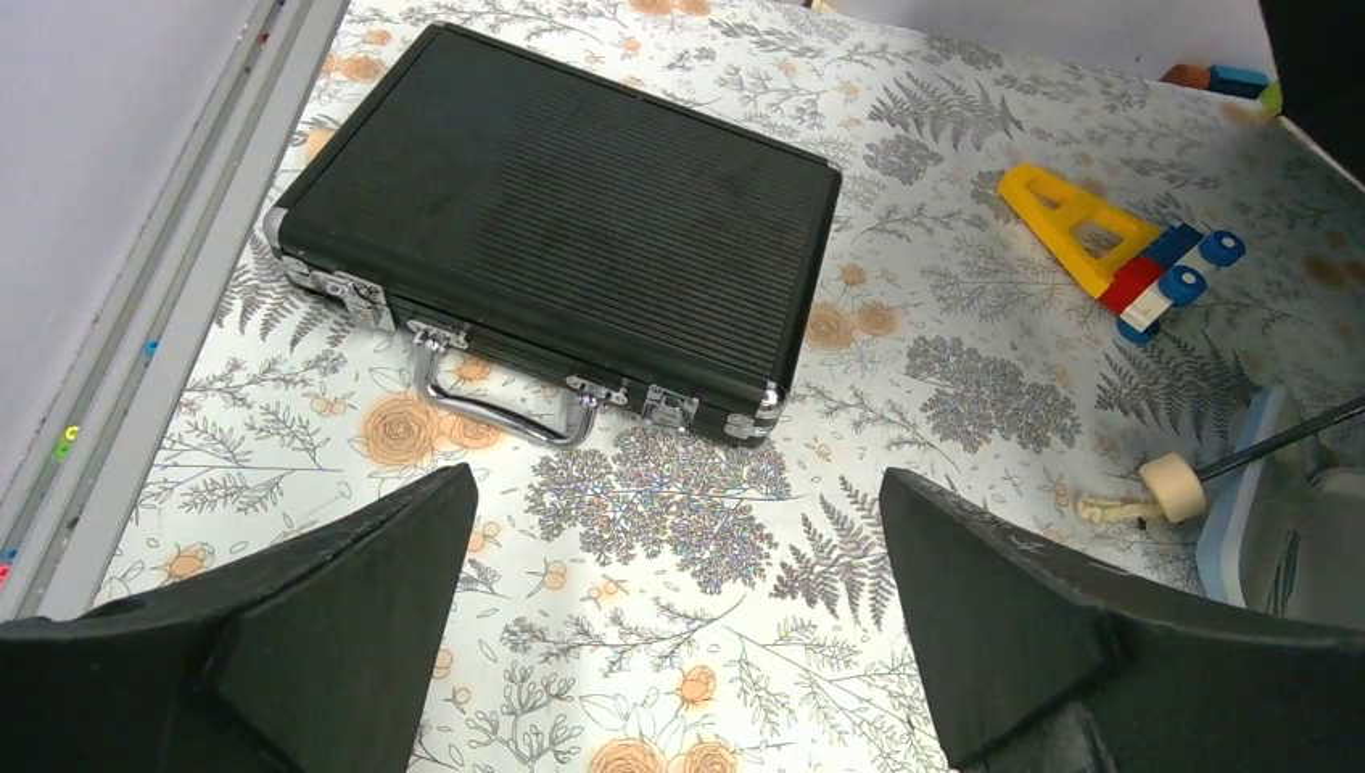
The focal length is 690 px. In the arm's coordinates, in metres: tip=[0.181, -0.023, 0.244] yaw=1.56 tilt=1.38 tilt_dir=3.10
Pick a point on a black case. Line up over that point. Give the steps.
Black case: at (564, 211)
Spot straight below the gripper: (598, 648)
Gap right in the image ≈ -0.038 m
Gap up in the image ≈ 0.228 m
Image right, in the arm's axes = (cos(yaw), sin(yaw)) = (cos(1.56), sin(1.56)) = (0.011, 1.000)
Image up, in the arm's axes = (-sin(yaw), cos(yaw)) = (-1.000, 0.011)
Move = gap right × image right + gap up × image up = -0.038 × (0.011, 1.000) + 0.228 × (-1.000, 0.011) = (-0.228, -0.035) m
New position = tip + move = (0.181, -0.023) + (-0.228, -0.035) = (-0.047, -0.058) m
Length of the move = √((-0.228)² + (-0.035)²) = 0.231 m
Already lined up (within 0.02 m)? 0.231 ≥ 0.02, so no
